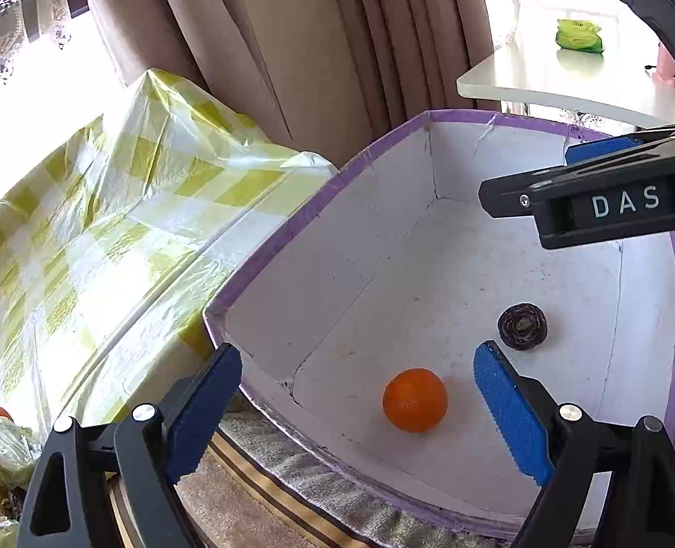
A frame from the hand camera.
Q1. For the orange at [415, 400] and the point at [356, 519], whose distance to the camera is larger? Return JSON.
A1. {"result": "orange at [415, 400]"}

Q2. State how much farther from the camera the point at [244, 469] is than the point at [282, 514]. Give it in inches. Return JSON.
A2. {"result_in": 1.0}

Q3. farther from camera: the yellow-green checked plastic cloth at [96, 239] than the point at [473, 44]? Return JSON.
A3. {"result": false}

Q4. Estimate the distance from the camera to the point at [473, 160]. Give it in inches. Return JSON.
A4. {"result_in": 12.4}

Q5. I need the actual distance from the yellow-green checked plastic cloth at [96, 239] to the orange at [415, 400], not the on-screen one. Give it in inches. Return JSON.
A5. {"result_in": 17.1}

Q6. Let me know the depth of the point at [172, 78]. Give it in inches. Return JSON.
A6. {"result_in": 12.7}

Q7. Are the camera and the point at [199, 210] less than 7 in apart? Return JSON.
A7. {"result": false}

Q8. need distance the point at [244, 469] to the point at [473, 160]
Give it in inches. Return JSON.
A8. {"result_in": 13.6}

